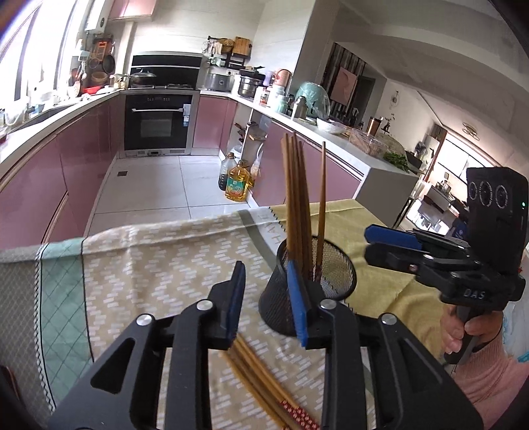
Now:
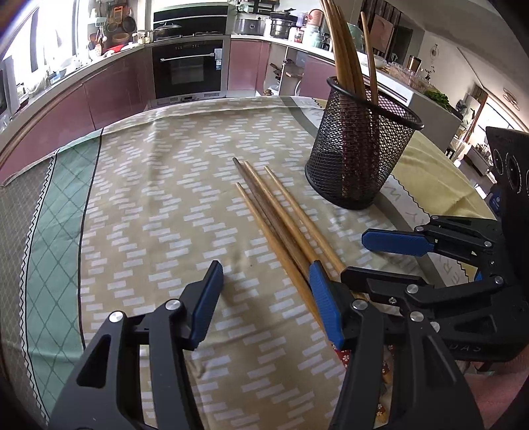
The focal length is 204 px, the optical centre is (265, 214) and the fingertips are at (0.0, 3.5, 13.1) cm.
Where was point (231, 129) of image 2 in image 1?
[197, 260]
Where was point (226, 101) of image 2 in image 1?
[190, 224]
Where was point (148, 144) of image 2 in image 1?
[128, 276]
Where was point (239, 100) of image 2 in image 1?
[203, 219]
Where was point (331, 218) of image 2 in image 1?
[278, 347]
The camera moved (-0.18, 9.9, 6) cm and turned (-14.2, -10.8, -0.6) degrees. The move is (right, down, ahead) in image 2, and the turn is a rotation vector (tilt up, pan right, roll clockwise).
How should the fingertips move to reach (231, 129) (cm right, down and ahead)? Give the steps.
Same point in image 1: (197, 260)
Lens distortion: too large to triangulate
Estimated depth ≈ 23.6 cm
Right of the camera ≈ -4.2 cm
Down from the camera ≈ -10.6 cm
Offset = (right, down, depth) - fingertips = (-4.2, -10.6, 23.6) - (0.0, 3.5, 13.1) = (-4.2, -14.1, 10.5) cm
Would closing now pinch that exact spot? no
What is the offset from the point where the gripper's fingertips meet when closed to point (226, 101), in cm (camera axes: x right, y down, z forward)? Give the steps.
Same point in image 1: (190, 224)
Lens distortion: too large to triangulate
Estimated depth ≈ 25.6 cm
Right of the camera ≈ -5.7 cm
Down from the camera ≈ -16.2 cm
Offset = (right, down, depth) - fingertips = (-5.7, -16.2, 25.6) - (0.0, 3.5, 13.1) = (-5.7, -19.7, 12.5) cm
Would closing now pinch that exact spot? no
